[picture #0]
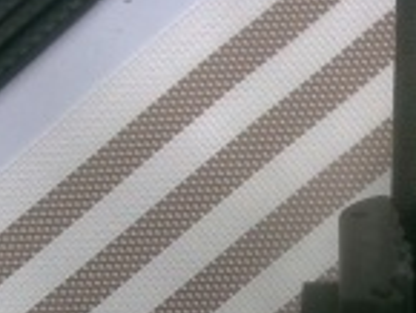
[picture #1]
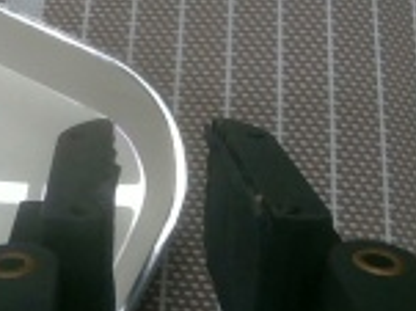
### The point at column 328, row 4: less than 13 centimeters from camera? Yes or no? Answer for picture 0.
no

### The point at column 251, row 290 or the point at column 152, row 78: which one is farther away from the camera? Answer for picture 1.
point at column 152, row 78

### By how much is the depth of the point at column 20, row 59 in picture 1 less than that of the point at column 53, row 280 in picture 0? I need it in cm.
4.0

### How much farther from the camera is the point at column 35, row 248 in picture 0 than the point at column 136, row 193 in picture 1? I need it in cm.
5.2

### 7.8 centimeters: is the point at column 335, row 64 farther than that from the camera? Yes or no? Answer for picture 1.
yes

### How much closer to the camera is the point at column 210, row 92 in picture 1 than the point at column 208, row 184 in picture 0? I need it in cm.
2.6

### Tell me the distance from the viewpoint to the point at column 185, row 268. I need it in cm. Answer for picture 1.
14.2

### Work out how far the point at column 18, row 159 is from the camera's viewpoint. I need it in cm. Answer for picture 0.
19.6

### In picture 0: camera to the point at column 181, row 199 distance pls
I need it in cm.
18.2

